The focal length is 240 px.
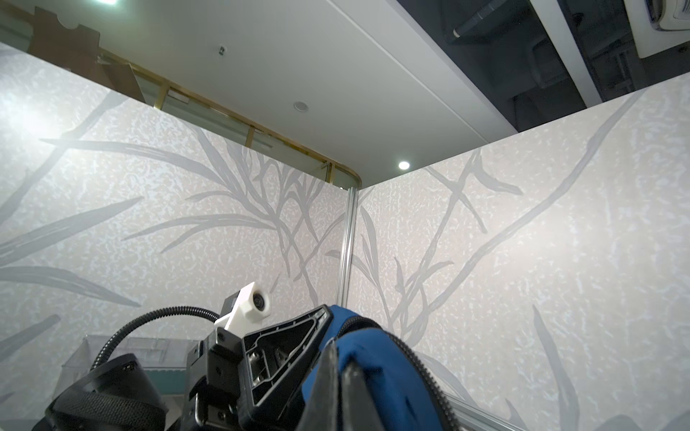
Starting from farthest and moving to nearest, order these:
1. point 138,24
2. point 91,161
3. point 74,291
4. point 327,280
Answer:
point 138,24
point 327,280
point 91,161
point 74,291

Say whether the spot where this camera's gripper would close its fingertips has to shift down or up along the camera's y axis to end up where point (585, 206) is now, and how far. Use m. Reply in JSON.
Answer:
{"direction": "up", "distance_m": 0.068}

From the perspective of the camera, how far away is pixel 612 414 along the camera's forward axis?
35.3 cm

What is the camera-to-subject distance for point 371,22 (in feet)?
4.753

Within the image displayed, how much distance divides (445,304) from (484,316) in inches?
3.52

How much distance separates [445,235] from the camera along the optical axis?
630mm

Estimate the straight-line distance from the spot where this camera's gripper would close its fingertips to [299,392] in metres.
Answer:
0.114

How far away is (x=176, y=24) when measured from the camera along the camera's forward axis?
59.70 inches

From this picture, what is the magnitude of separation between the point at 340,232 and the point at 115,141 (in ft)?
2.270

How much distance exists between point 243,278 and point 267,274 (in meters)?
0.072

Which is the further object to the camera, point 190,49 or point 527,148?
point 190,49

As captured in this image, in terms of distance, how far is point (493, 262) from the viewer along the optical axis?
1.731ft

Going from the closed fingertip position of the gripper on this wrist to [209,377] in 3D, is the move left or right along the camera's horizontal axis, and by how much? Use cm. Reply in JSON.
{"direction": "left", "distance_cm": 8.5}

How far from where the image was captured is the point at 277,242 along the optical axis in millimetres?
788

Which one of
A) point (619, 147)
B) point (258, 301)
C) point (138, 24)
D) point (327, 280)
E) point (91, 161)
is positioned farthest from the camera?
point (138, 24)

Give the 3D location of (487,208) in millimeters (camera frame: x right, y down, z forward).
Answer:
(351, -20, 562)

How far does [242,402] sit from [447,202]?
0.620 m

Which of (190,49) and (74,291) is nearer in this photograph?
(74,291)

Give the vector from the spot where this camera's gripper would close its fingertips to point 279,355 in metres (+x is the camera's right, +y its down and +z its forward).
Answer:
(-0.047, 0.058, 0.110)

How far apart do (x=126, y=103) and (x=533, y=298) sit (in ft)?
3.277

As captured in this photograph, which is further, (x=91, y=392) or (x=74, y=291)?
(x=74, y=291)

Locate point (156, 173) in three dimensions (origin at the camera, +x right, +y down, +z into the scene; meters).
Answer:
(-0.462, -0.107, 0.625)

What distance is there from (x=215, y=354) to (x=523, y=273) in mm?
549

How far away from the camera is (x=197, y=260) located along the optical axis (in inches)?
25.67

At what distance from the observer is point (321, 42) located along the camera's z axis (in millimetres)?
1574

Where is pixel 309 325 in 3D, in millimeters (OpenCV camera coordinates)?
(-22, 86, 204)

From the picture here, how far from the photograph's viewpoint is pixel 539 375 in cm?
42.6
